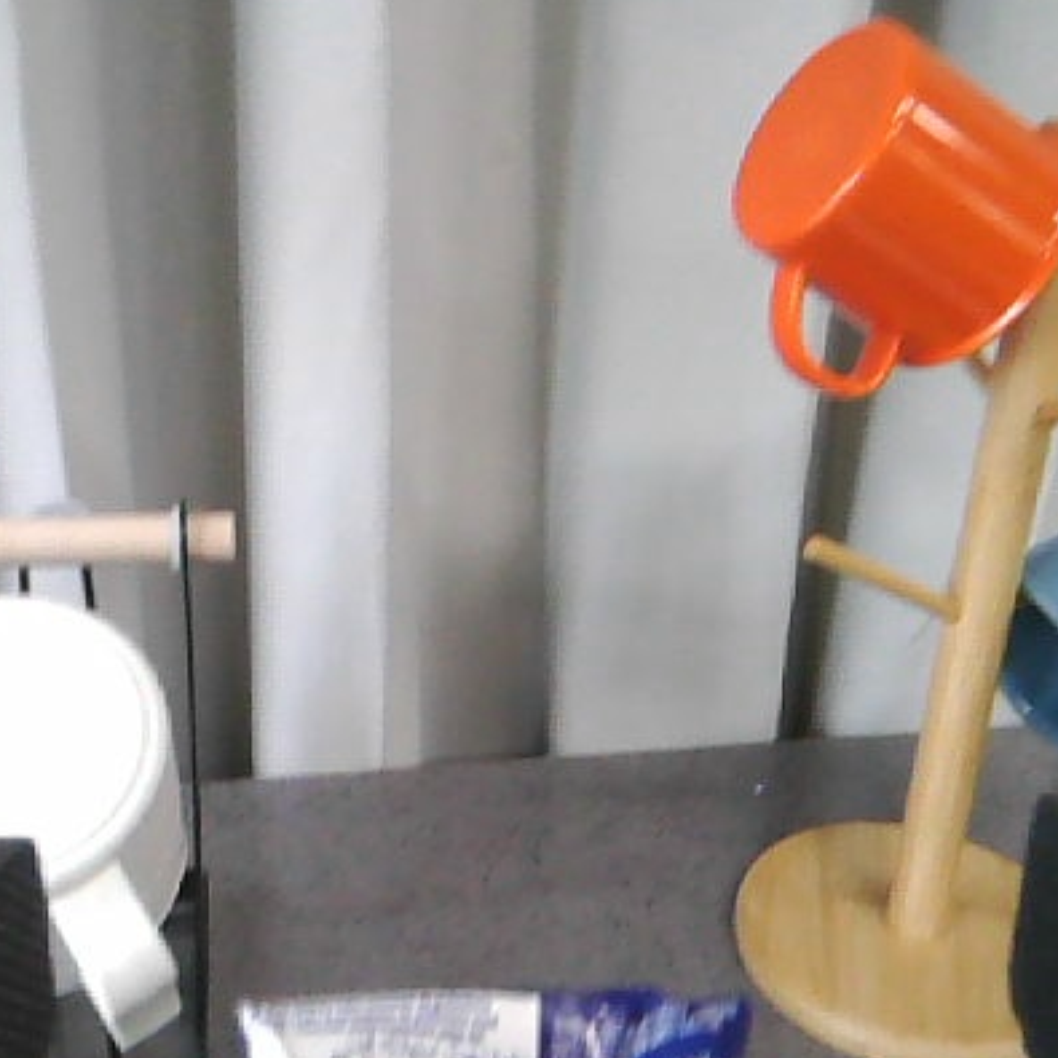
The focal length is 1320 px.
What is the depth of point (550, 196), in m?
0.55
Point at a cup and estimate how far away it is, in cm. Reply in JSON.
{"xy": [895, 194], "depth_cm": 34.7}
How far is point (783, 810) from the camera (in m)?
0.58
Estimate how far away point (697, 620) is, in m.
0.60
